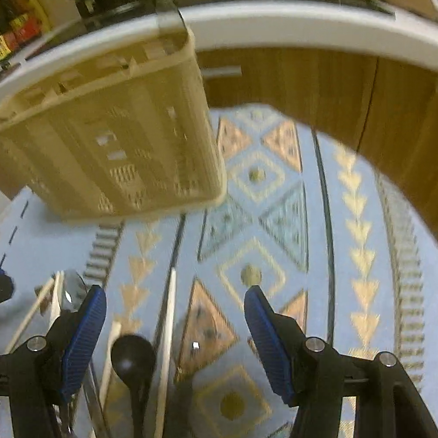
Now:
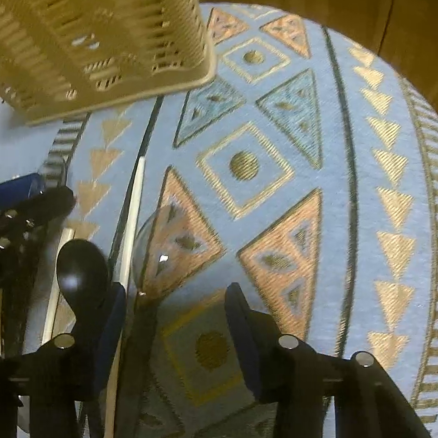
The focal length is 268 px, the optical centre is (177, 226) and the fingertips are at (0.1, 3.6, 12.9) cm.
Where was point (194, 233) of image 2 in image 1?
[216, 327]
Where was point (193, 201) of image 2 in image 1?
[214, 303]
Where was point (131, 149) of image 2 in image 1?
[164, 260]
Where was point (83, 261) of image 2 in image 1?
[137, 350]
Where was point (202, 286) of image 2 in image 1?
[224, 363]
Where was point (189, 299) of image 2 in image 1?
[215, 372]
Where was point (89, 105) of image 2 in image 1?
[122, 214]
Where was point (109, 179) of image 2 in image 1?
[147, 284]
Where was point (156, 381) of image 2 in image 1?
[192, 430]
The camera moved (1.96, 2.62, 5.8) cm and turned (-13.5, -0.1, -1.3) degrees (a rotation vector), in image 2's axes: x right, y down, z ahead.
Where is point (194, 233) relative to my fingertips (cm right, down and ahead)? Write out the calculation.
In image 1: (216, 327)
Lens distortion: too large to triangulate
Estimated depth: about 14.4 cm
Right of the camera = (x - centre x) * depth / focal length = (194 - 177) * 14.4 / 268 = 0.9 cm
Down from the camera = (y - centre y) * depth / focal length = (233 - 226) * 14.4 / 268 = 0.4 cm
From the fingertips = (right, down, depth) - fingertips = (0.9, 0.4, 14.4) - (0.1, 3.6, 12.9) = (0.8, -3.2, 1.5) cm
Is that point where the fingertips would close? no
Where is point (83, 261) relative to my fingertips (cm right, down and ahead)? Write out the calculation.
In image 1: (137, 350)
Lens distortion: significant, but it mostly cancels in the depth
Without the rotation = (137, 350) rotated by (13.5, 0.1, 1.3) degrees = (139, 279)
Shift in x = 139 - 83 = 56 px
Pixels from centre = 139 - 177 = -38 px
Depth = (focal length * move right - pixels from centre * move ahead) / shift = (268 * 1.96 - (-38) * 5.8) / 56 = (525.28 - (-220.4)) / 56 = 745.68 / 56 = 13.3 cm
Right of the camera: about -4.9 cm
Down from the camera: about 1.8 cm
From the fingertips = (right, down, depth) - fingertips = (-4.9, 1.8, 13.3) - (0.1, 3.6, 12.9) = (-5.0, -1.8, 0.4) cm
Is that point where the fingertips would close? maybe
